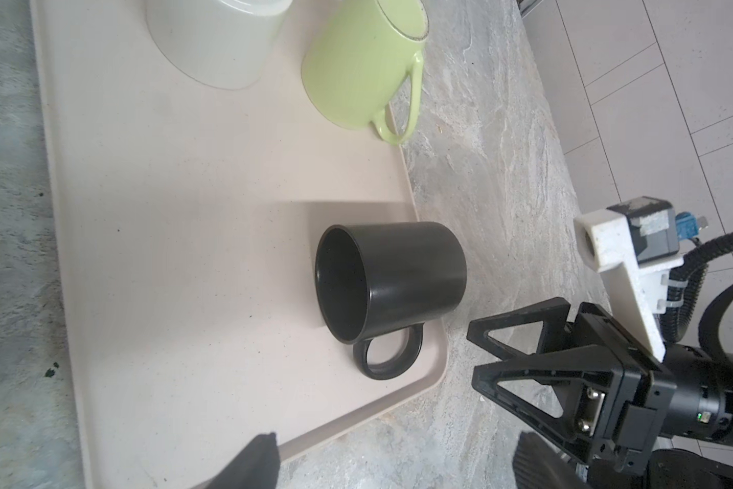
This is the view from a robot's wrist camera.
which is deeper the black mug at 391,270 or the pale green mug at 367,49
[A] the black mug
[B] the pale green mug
[B] the pale green mug
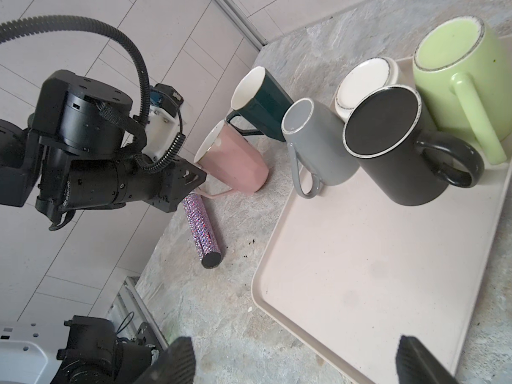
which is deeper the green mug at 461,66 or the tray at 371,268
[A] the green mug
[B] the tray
[B] the tray
